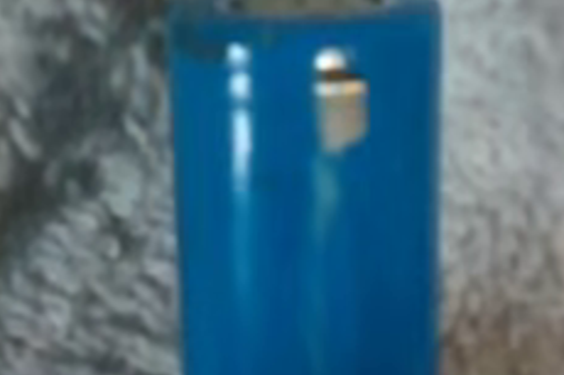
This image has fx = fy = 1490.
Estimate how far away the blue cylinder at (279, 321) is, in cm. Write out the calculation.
True size ≈ 1.5 cm
Edge pixels: (182, 321), (435, 321)
Size in pixels = 435 − 182 = 253 px
Distance from the camera = focal length × true size / size in pixels = 1490 × 1.5 / 253 = 8.8 cm
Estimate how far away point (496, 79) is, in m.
0.121
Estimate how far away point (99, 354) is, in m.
0.127
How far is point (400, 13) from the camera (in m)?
0.084
